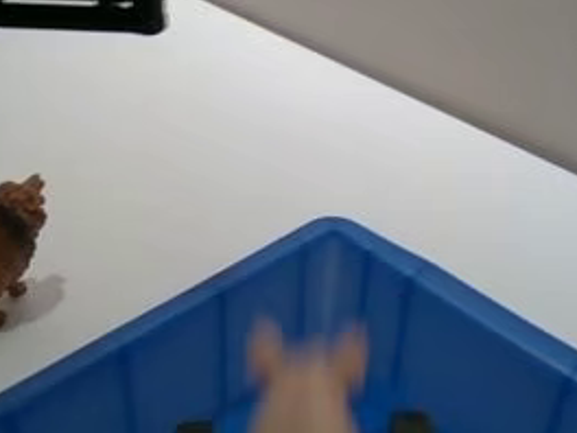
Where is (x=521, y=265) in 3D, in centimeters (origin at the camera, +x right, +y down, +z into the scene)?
(12.6, 2.7, 46.9)

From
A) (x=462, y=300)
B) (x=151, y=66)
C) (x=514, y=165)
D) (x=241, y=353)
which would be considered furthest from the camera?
(x=151, y=66)

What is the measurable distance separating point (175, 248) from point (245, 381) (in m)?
0.122

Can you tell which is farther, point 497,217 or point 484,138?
point 484,138

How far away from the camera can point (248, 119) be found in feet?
1.916

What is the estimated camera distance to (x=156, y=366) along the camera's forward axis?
0.324 m

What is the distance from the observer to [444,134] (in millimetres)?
572

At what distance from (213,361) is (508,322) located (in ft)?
0.385

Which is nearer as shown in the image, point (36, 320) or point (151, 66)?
point (36, 320)

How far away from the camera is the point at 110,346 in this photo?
0.306 m

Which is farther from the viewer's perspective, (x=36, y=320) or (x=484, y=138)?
(x=484, y=138)

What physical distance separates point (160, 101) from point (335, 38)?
0.154 meters

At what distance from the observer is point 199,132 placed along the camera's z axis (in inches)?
22.39

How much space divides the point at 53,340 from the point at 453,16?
0.342 metres

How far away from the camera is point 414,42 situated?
2.014ft

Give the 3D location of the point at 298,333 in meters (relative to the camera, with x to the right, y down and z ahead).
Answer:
(0.004, 0.053, 0.386)

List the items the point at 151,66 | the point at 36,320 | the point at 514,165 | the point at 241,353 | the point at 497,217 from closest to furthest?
1. the point at 241,353
2. the point at 36,320
3. the point at 497,217
4. the point at 514,165
5. the point at 151,66

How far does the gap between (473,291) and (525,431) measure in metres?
0.057

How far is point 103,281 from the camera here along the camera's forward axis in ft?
1.473

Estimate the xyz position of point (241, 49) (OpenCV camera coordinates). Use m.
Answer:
(-0.036, -0.128, 0.661)

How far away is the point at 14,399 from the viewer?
11.17 inches

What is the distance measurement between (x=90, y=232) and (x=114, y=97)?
0.153 metres

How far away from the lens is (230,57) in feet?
2.137
